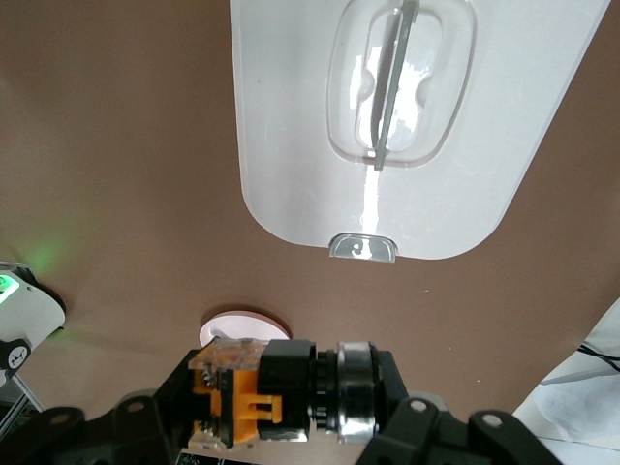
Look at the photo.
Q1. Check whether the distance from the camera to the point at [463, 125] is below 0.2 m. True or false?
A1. False

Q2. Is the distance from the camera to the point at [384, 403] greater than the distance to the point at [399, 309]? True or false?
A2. False

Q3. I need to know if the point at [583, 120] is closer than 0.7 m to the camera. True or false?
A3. True

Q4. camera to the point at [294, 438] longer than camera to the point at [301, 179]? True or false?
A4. False

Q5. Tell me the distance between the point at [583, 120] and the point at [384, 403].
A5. 0.442 m

